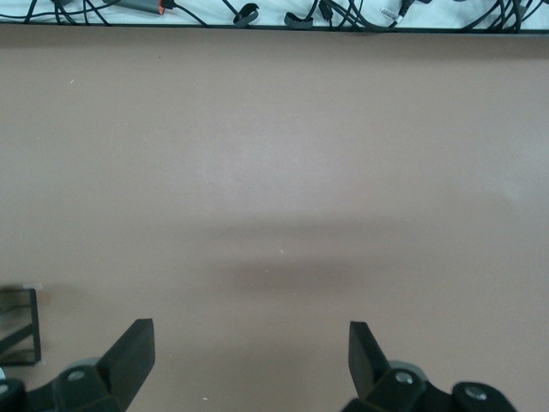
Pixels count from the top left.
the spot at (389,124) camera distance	564 mm
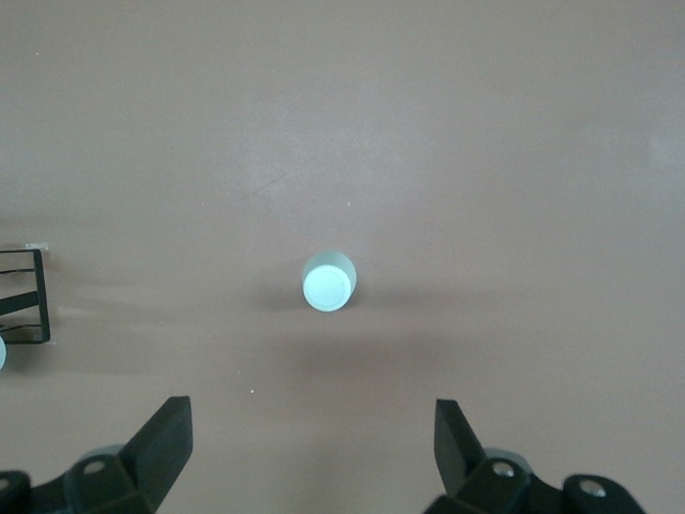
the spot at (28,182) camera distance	555 mm
